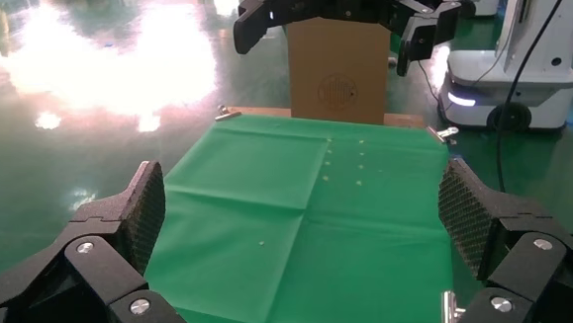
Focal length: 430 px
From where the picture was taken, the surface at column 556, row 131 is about 183.4 cm away.
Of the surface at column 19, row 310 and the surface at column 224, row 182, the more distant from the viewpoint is the surface at column 224, row 182.
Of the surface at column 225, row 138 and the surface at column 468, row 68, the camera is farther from the surface at column 468, row 68.
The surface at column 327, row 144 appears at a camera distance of 98.4 cm.
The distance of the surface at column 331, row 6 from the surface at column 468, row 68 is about 178.7 cm.
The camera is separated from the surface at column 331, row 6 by 32.1 cm.
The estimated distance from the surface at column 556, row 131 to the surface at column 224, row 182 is 159.6 cm.
